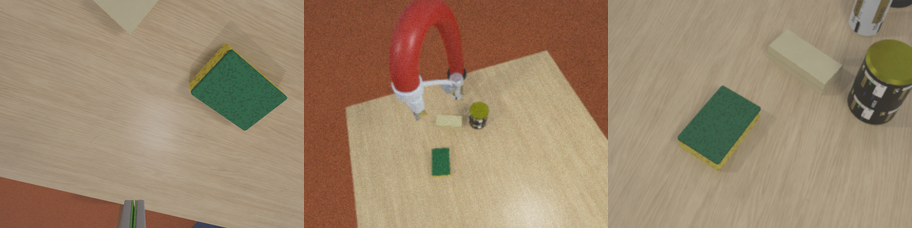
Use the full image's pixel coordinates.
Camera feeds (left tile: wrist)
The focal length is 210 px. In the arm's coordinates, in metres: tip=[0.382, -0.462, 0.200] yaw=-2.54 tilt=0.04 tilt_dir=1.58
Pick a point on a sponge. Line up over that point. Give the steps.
Sponge: pixel (235, 89)
Going straight down, the gripper lands at: (146, 73)
Error right in the image ~ 0.110 m
Error up in the image ~ -0.009 m
Image right, in the arm's axes = (cos(yaw), sin(yaw)) = (cos(-2.54), sin(-2.54)) = (-0.824, -0.566)
Image up, in the arm's axes = (-sin(yaw), cos(yaw)) = (0.566, -0.824)
Move = error right * image right + error up * image up = 0.110 * (-0.824, -0.566) + (-0.009) * (0.566, -0.824) = (-0.096, -0.055) m
New position = tip + move = (0.382, -0.462) + (-0.096, -0.055) = (0.286, -0.517) m
Distance to move = sqrt((-0.096)**2 + (-0.055)**2) = 0.111 m
Lined up to begin with (within 0.02 m)? 0.111 >= 0.02, so no
